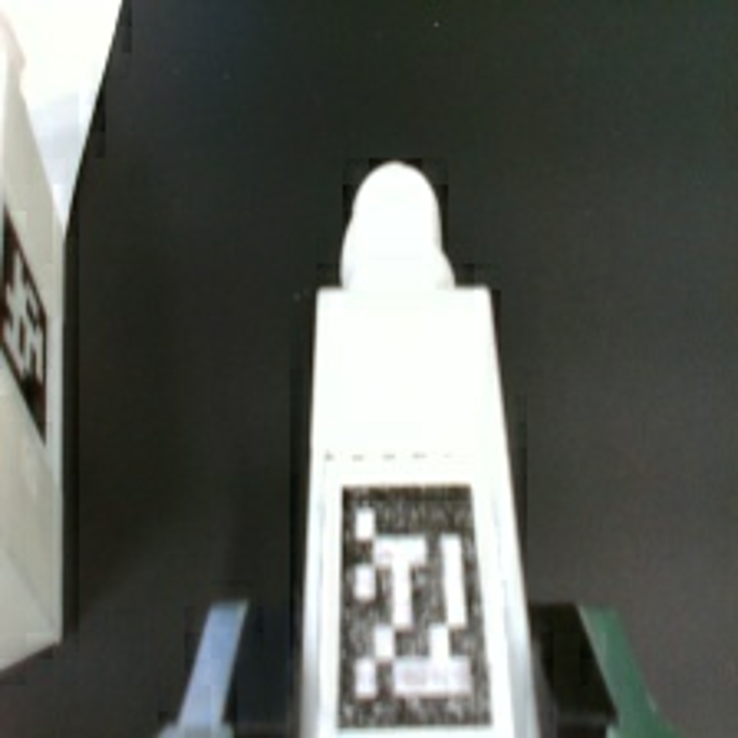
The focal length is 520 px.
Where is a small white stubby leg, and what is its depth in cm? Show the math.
Location: (406, 429)
Endpoints: (311, 449), (505, 449)
Apparent size = 505 - 311 = 194 px
True size ≈ 2.7 cm
Depth = focal length × true size / apparent size = 520 × 2.7 / 194 = 7.2 cm
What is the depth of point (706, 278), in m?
0.135
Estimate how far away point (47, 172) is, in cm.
13.8
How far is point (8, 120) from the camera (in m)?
0.105
